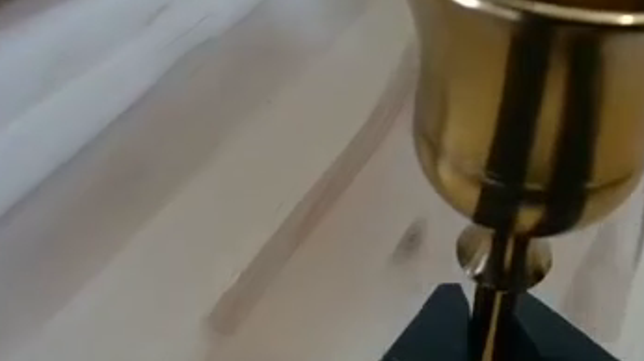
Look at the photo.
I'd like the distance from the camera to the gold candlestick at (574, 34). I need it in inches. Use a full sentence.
The camera is separated from the gold candlestick at (574, 34) by 2.2 inches.
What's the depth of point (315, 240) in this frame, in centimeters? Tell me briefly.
The distance between the lens and point (315, 240) is 23.6 centimeters.
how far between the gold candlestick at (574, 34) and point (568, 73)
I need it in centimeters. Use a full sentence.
A straight line from the gold candlestick at (574, 34) to point (568, 73) would be 0.5 centimeters long.
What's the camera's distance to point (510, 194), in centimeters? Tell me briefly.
From the lens, point (510, 194) is about 7.3 centimeters away.
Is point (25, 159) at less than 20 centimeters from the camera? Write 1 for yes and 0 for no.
0
